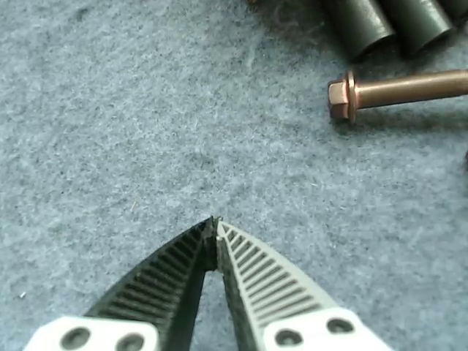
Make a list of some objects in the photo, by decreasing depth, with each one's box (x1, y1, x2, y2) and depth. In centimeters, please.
- black metal tube: [321, 0, 395, 59]; 12.5 cm
- copper flange bolt: [328, 70, 468, 123]; 12.3 cm
- black metal tube: [380, 0, 453, 55]; 12.1 cm

